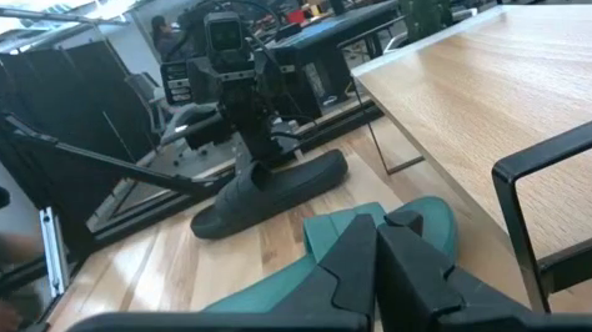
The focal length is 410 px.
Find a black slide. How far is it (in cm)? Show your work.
Position in the image: (262, 192)
Opposite edges: (191, 222), (341, 153)
Span in pixels = sqrt((341 - 191)**2 + (222 - 153)**2) = 165 px
True span ~ 24.3 cm
Depth = focal length * true span / span in pixels = 410 * 24.3 / 165 = 60.4 cm
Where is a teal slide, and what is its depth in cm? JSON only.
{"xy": [260, 296], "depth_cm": 37.0}
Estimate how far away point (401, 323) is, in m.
0.08
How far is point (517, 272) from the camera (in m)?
0.31
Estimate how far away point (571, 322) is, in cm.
3.5
